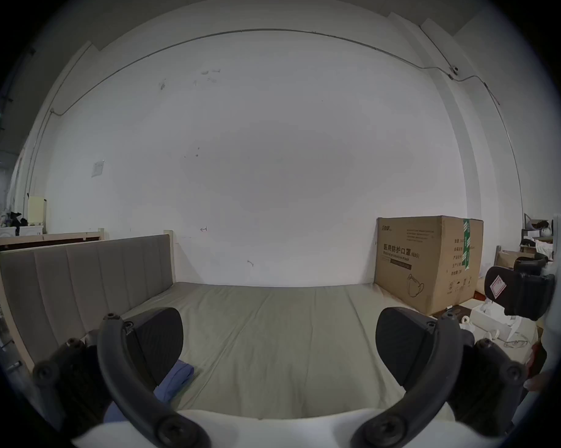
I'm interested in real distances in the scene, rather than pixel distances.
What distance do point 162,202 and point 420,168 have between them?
2.16 meters

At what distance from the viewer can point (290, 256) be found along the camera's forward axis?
3.804 feet

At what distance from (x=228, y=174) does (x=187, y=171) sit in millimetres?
326

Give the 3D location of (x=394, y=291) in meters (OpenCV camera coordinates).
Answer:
(0.729, 0.430, 0.904)

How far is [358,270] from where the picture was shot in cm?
117.6

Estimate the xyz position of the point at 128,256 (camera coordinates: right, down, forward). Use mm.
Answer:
(-766, 156, 642)

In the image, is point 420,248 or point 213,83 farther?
point 213,83

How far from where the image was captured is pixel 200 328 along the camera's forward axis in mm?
579

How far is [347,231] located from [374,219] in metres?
0.25

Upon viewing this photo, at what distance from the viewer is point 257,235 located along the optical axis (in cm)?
115.3

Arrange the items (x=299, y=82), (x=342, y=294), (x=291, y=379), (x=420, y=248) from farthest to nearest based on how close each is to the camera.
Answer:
(x=299, y=82), (x=342, y=294), (x=420, y=248), (x=291, y=379)

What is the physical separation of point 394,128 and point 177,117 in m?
1.85

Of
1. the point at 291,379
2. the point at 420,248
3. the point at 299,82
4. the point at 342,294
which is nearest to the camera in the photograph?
the point at 291,379

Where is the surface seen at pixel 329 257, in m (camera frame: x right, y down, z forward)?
(0.342, 0.236, 1.168)

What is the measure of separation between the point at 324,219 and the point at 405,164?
88.0 centimetres

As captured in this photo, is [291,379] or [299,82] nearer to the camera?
[291,379]

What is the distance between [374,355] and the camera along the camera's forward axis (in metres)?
0.41

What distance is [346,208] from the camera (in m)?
1.17

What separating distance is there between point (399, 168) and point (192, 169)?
63.74 inches

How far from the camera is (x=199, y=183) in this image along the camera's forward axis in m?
1.14

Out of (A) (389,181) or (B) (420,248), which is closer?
(B) (420,248)

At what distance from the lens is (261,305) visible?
2.791 ft

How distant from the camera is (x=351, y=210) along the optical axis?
1.17m
